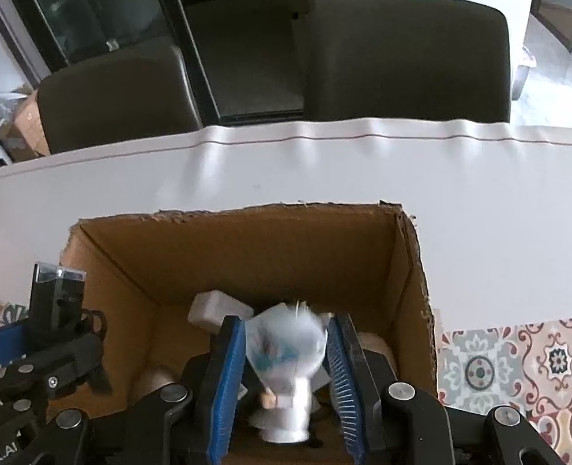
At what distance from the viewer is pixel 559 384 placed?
0.791 feet

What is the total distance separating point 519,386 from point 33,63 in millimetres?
1960

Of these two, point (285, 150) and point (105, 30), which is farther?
point (105, 30)

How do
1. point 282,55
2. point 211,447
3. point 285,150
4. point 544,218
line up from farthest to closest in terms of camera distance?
point 282,55 → point 285,150 → point 544,218 → point 211,447

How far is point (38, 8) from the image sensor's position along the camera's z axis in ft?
3.460

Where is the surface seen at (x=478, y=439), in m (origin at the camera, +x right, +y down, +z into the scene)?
(0.046, 0.049, 0.065)

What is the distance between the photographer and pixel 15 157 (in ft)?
4.851

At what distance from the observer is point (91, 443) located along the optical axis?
0.064 meters

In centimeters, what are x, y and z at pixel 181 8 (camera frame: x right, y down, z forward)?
(-41.1, -88.0, 115.7)

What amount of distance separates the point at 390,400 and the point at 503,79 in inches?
25.35

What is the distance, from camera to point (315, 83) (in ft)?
2.001

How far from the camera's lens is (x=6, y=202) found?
1.693 ft

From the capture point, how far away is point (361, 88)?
1.930 ft

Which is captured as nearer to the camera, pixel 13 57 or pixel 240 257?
pixel 240 257

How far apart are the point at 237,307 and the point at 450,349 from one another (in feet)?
0.636

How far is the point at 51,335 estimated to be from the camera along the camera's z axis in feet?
0.472

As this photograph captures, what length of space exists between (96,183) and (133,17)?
3.691 ft

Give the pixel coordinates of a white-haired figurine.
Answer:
[286,356]
